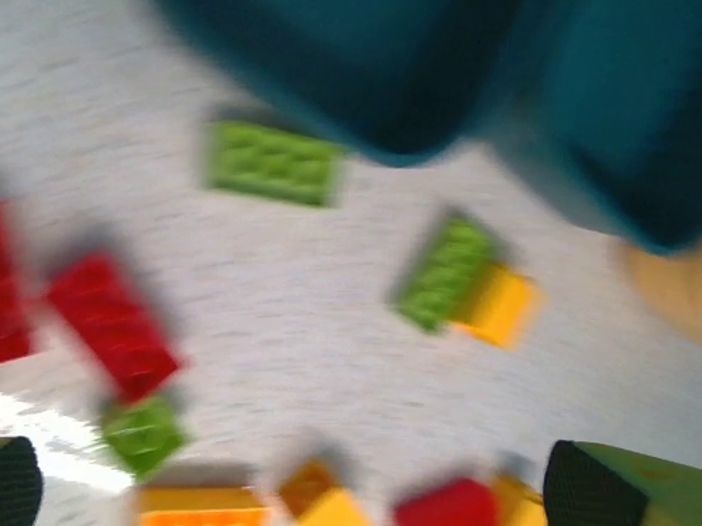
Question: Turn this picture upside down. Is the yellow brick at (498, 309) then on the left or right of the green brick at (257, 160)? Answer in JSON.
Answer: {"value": "left"}

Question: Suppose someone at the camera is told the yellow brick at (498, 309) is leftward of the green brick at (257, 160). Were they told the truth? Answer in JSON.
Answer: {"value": "no"}

